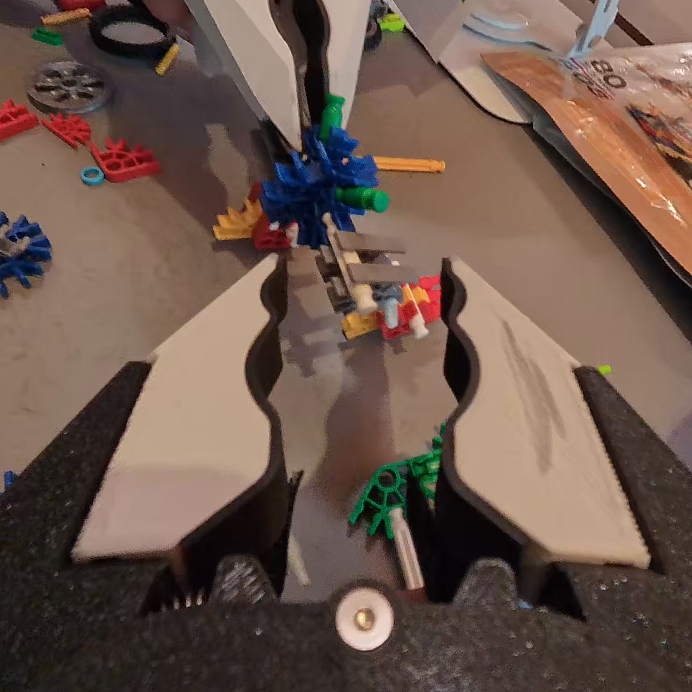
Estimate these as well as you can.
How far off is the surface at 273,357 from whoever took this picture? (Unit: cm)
Roughly 10.8 cm from the viewpoint.

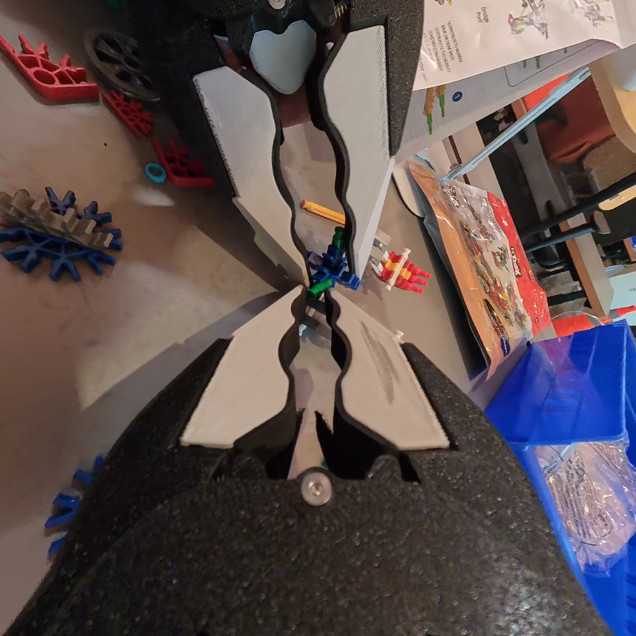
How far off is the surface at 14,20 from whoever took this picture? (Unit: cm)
Roughly 11.9 cm from the viewpoint.

